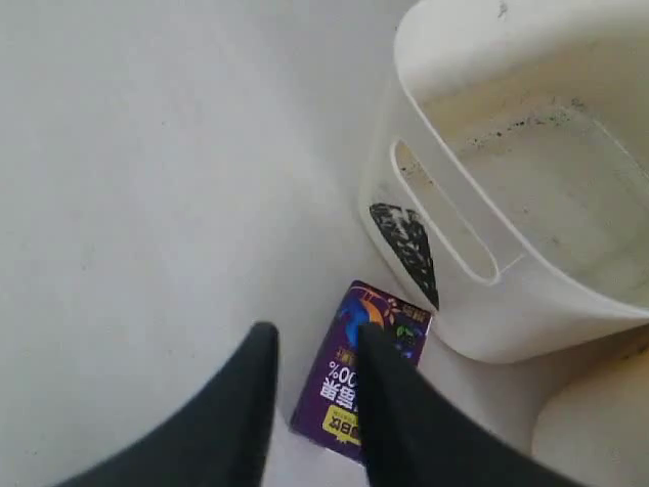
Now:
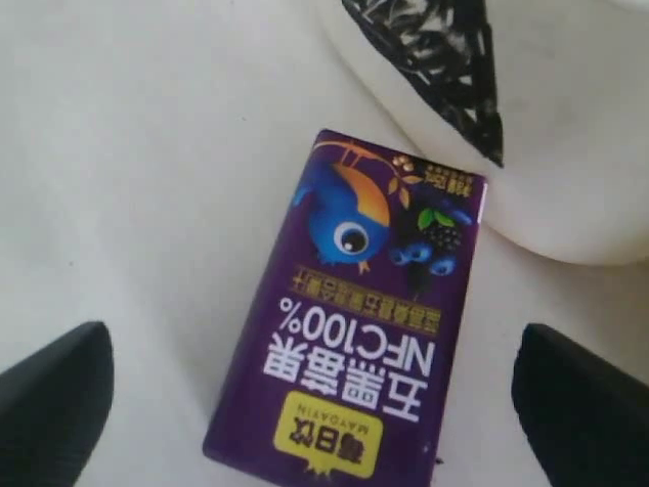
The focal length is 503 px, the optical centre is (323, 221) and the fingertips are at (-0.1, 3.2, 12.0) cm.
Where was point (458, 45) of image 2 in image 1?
[420, 258]
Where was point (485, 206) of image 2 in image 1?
[431, 327]
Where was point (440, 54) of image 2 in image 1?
[413, 256]
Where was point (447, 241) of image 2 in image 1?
[409, 343]
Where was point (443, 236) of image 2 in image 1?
[408, 340]
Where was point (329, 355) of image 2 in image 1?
[349, 391]
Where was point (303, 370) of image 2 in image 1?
[337, 396]
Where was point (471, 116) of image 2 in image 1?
[426, 285]
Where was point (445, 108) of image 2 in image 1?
[416, 279]
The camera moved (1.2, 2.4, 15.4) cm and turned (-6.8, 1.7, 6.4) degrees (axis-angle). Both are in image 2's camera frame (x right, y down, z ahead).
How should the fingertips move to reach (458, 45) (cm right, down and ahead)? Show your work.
Same point in image 1: (420, 258)
Lens distortion: small
Corrected for the turn = (420, 258) rotated by (6.8, -1.7, -6.4) degrees = (405, 188)
Disparity in y = 188 - 45 = 143 px
Pixels from centre = 188 - 221 = -33 px
Depth = (focal length * move down - pixels from centre * move ahead) / disparity = (503 * 2.4 - (-33) * 15.4) / 143 = (1207.2 - (-508.2)) / 143 = 1715.4 / 143 = 12.0 cm
Right of the camera = (x - centre x) * depth / focal length = (458 - 323) * 12.0 / 503 = 3.2 cm
Down from the camera = (y - centre y) * depth / focal length = (45 - 221) * 12.0 / 503 = -4.2 cm
From the fingertips = (right, down, depth) - fingertips = (3.2, -4.2, 12.0) - (-0.1, 3.2, 12.0) = (3.3, -7.4, 0.0) cm
Between the fingers? no
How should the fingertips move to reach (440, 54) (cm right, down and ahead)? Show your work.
Same point in image 1: (413, 256)
Lens distortion: small
Corrected for the turn = (413, 256) rotated by (6.8, -1.7, -6.4) degrees = (398, 187)
Disparity in y = 187 - 54 = 133 px
Pixels from centre = 187 - 221 = -34 px
Depth = (focal length * move down - pixels from centre * move ahead) / disparity = (503 * 2.4 - (-34) * 15.4) / 133 = (1207.2 - (-523.6)) / 133 = 1730.8 / 133 = 13.0 cm
Right of the camera = (x - centre x) * depth / focal length = (440 - 323) * 13.0 / 503 = 3.0 cm
Down from the camera = (y - centre y) * depth / focal length = (54 - 221) * 13.0 / 503 = -4.3 cm
From the fingertips = (right, down, depth) - fingertips = (3.0, -4.3, 13.0) - (-0.1, 3.2, 12.0) = (3.1, -7.5, 1.0) cm
Between the fingers? no
